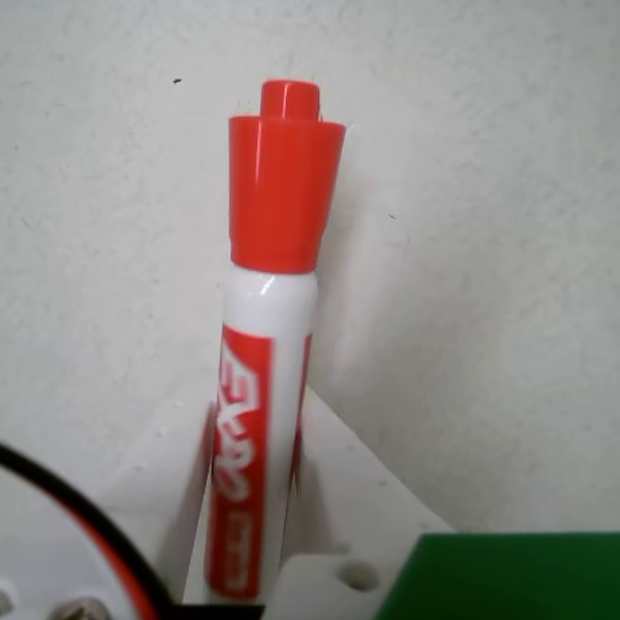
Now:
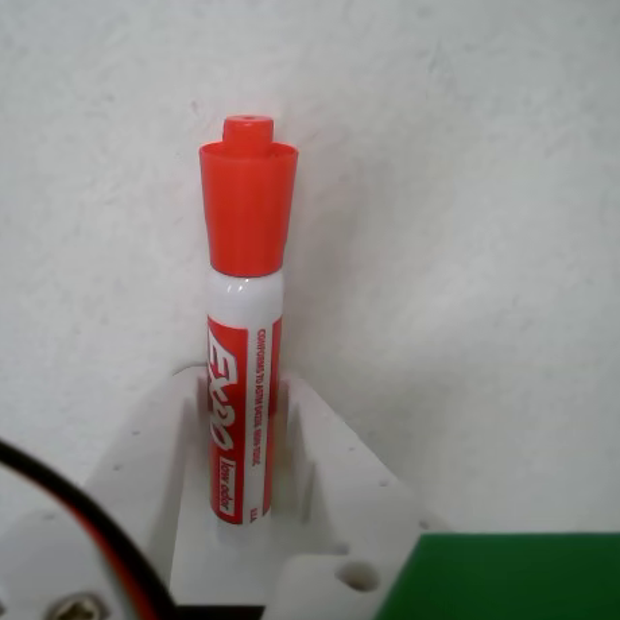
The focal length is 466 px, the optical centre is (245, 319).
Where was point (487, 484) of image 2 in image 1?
out of view
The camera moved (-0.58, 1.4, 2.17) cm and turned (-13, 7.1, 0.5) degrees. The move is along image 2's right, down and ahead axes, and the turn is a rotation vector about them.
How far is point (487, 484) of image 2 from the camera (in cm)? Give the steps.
Match in image 1: out of view, so can't triangulate
Depth by eye: about 14.8 cm
